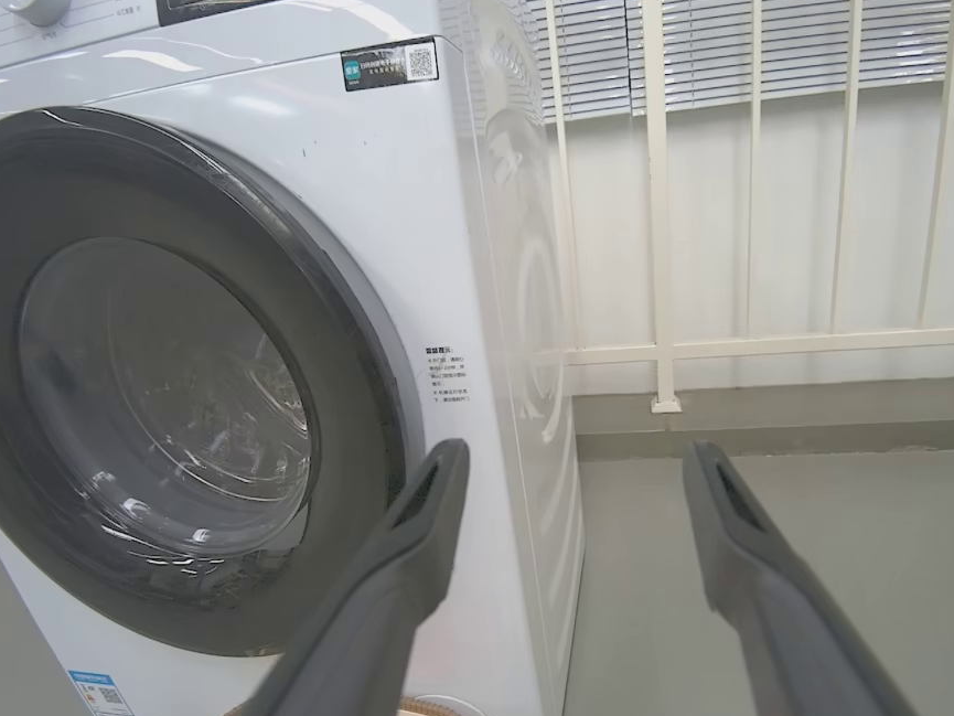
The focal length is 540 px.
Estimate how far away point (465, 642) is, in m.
0.509
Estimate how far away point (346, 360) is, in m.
0.389
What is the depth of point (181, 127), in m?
0.398
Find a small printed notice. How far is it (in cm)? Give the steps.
Position in the image: (449, 381)
Opposite edges: (446, 347), (449, 402)
Span in pixels = √((449 - 446)² + (402 - 347)²) = 55 px
Real span ≈ 4.5 cm
Depth = focal length · real span / span in pixels = 540 · 4.5 / 55 = 44.2 cm
